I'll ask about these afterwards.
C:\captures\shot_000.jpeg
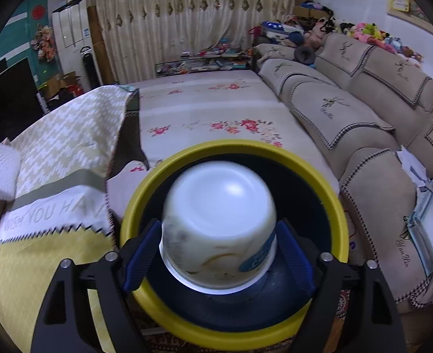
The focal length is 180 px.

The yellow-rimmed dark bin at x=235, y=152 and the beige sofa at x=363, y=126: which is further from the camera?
The beige sofa.
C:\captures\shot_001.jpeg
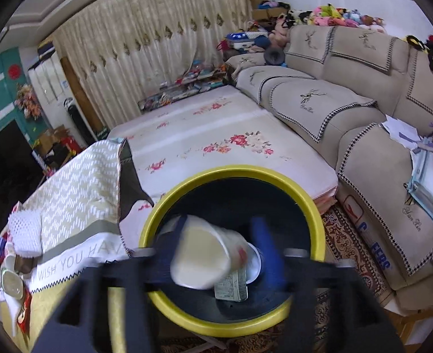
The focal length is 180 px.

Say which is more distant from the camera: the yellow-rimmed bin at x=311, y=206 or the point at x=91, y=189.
The point at x=91, y=189.
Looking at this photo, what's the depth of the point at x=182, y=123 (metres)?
1.567 m.
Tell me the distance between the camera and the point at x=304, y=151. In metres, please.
0.923 m.
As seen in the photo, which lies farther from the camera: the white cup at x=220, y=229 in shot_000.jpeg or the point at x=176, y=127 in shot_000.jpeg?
The point at x=176, y=127 in shot_000.jpeg.
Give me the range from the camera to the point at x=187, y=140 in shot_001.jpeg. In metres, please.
1.312 m.
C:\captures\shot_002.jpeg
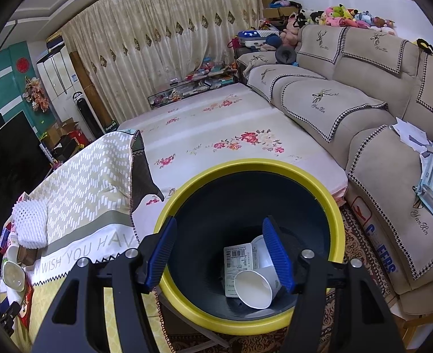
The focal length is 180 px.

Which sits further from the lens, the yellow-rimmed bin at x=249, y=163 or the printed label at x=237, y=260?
The printed label.
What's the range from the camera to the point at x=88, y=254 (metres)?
0.153 m.
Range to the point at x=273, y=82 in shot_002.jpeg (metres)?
1.197 m.
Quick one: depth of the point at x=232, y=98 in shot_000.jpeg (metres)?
1.364 m.
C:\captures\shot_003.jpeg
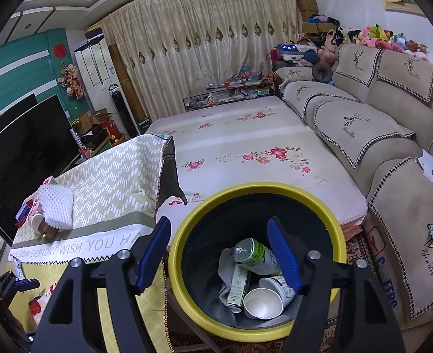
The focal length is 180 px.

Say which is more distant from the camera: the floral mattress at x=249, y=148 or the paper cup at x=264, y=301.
The floral mattress.
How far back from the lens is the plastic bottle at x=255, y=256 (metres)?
0.283 m.
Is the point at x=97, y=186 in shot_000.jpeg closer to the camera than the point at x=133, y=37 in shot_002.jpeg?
Yes.
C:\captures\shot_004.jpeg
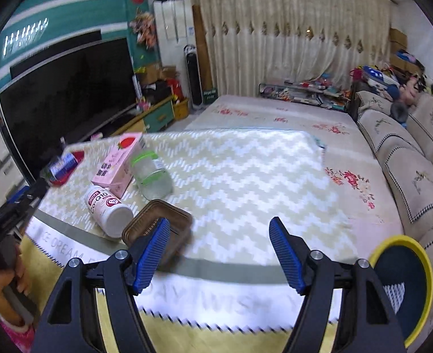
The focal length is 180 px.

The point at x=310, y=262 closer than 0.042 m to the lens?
No.
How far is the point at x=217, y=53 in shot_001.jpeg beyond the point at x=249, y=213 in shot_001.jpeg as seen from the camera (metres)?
1.903 m.
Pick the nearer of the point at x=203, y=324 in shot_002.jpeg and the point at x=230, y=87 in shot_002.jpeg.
The point at x=203, y=324 in shot_002.jpeg.
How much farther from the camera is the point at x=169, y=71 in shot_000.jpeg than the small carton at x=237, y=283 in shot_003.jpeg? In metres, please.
1.695 m.
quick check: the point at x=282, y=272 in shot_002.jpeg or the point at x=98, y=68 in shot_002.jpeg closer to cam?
The point at x=282, y=272 in shot_002.jpeg.
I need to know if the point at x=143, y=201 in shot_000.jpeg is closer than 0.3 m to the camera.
Yes.
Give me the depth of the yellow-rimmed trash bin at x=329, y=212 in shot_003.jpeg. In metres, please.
0.201 m.
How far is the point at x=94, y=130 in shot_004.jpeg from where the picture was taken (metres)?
1.331 m.
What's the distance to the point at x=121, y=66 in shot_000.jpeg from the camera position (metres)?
1.987 m.
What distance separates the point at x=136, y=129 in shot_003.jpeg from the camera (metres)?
2.341 m.
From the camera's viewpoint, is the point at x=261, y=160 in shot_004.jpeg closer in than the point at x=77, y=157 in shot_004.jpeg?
Yes.
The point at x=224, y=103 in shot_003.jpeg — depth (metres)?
2.215 m.
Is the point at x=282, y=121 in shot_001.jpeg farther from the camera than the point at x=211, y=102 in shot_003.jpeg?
No.
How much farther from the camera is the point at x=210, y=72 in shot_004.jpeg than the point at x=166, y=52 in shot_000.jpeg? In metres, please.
0.320 m.
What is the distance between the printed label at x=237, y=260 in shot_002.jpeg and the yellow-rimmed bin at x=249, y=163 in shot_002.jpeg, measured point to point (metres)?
0.206 m.
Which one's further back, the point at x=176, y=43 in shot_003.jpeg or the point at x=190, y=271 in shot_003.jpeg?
The point at x=176, y=43 in shot_003.jpeg.
